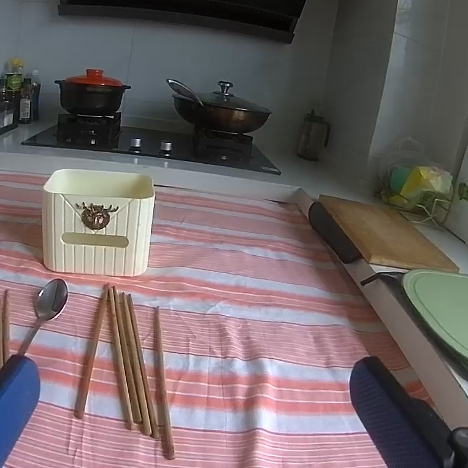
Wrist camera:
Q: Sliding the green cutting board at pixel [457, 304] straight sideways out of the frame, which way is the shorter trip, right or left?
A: right
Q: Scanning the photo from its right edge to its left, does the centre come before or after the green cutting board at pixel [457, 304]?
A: after
